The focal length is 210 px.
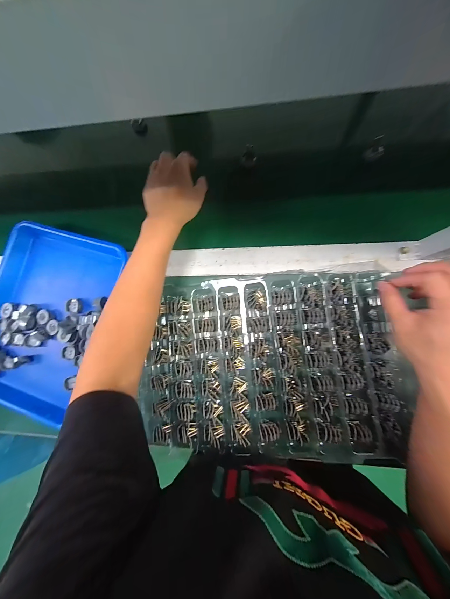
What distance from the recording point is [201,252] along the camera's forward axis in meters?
0.382

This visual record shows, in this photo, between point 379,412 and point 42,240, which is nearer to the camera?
point 379,412

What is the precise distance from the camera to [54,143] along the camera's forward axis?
100.5 centimetres

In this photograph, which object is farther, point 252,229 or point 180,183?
point 252,229

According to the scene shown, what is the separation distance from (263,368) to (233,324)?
0.084 m

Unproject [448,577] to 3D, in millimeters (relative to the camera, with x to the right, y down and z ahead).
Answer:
(196, 244, 183)

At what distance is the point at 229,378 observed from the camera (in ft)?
1.103

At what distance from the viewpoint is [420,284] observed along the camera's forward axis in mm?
235

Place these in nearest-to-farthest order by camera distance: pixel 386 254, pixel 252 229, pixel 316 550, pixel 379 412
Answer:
1. pixel 316 550
2. pixel 379 412
3. pixel 386 254
4. pixel 252 229

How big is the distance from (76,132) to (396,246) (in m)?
1.422

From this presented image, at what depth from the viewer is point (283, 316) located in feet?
1.072

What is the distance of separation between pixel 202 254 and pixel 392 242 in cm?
32.4

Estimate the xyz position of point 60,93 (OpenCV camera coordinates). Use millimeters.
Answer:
(-633, -790, 799)

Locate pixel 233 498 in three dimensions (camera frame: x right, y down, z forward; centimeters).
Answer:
(0.9, 21.8, 22.7)

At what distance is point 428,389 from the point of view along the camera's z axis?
23.6cm

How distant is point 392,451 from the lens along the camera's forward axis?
28.6cm

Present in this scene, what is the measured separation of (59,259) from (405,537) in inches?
25.34

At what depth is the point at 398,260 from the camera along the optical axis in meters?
0.334

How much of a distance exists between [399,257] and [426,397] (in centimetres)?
21.2

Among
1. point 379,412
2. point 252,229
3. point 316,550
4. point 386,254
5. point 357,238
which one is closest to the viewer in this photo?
point 316,550

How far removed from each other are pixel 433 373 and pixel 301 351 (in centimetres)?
14.3

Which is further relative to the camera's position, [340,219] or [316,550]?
[340,219]

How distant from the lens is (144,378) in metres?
0.343
